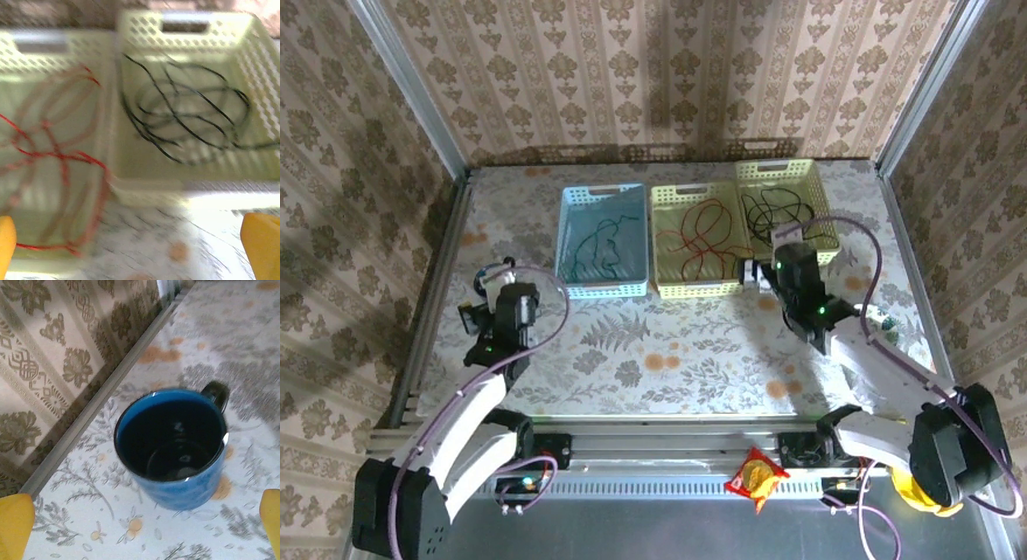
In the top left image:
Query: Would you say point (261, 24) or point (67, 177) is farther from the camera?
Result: point (261, 24)
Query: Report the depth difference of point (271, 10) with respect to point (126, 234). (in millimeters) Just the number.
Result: 198
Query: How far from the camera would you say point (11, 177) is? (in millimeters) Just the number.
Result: 267
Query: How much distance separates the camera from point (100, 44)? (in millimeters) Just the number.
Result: 332
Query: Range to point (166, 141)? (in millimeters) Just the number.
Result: 309
